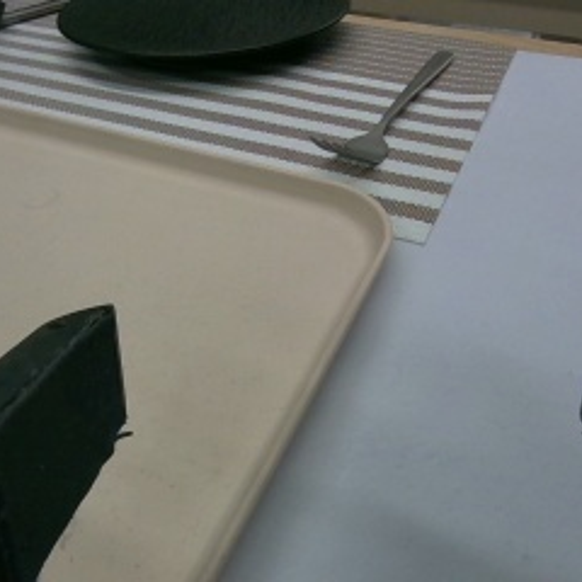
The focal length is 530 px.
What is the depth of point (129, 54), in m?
0.314
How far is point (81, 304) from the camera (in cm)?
18.8
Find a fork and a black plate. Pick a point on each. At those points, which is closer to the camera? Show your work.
Fork: at (364, 149), depth ≈ 26.6 cm
Black plate: at (144, 30), depth ≈ 37.7 cm
Compare the depths: 26.6 < 37.7
Answer: fork
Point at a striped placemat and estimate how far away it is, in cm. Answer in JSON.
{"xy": [246, 110], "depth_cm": 30.3}
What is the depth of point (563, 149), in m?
0.269
